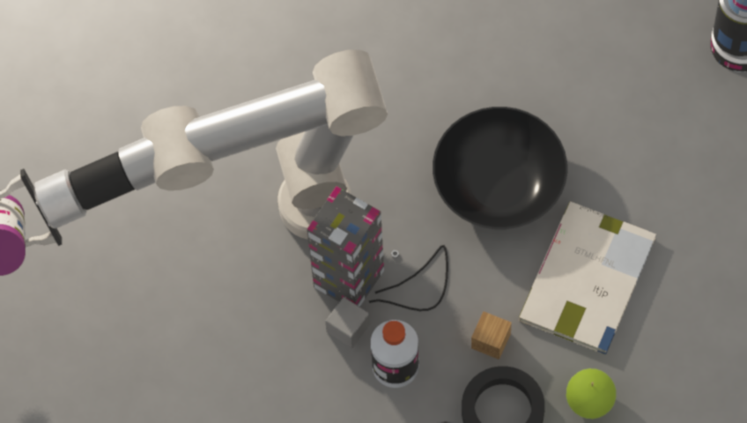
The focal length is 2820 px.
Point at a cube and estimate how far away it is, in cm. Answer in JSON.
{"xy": [491, 335], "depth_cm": 376.8}
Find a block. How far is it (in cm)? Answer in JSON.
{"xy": [347, 322], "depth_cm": 377.8}
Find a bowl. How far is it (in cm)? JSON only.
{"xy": [499, 167], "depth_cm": 390.7}
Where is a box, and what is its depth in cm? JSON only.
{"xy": [346, 248], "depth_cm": 364.9}
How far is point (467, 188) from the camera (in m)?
3.895
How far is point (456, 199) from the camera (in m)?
3.872
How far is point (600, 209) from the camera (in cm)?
388.3
